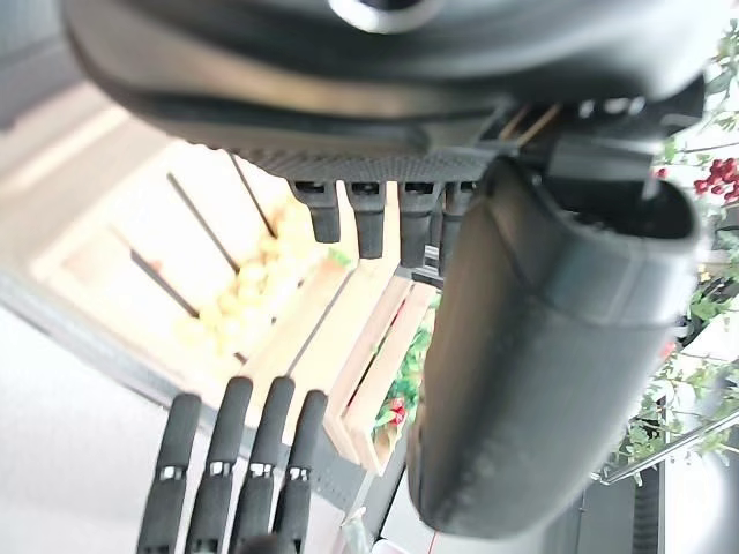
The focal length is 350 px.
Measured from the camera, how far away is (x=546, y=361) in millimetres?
62

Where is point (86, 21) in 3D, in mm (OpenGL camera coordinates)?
(-39, 35, -44)

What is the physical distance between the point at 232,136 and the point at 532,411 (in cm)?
7.4

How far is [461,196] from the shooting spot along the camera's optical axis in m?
0.117

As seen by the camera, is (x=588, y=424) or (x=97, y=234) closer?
(x=588, y=424)

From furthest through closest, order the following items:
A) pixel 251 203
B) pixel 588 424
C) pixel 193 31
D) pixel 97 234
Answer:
pixel 251 203, pixel 97 234, pixel 588 424, pixel 193 31

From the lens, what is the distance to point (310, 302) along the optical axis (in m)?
0.544

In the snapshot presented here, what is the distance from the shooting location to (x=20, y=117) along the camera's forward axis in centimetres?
20.6

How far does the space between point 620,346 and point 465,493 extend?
0.159 ft

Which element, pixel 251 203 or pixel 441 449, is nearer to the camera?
pixel 441 449

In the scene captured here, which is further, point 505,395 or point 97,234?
point 97,234

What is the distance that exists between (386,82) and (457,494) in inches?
3.35

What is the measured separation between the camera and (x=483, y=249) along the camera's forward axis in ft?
0.215

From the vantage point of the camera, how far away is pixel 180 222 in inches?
12.56

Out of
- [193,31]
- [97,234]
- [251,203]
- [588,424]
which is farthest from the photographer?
[251,203]

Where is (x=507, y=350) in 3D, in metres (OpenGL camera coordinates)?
(0.022, -0.011, -0.065)

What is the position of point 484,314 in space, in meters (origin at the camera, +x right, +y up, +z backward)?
(0.018, -0.005, -0.067)

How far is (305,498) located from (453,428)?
5.48 inches

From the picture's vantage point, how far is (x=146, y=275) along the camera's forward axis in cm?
30.4

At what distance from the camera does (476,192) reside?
0.068 m

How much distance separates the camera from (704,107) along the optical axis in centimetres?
5.3

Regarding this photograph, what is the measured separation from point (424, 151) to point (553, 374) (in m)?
0.046

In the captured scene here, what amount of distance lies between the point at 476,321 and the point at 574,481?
0.140 feet
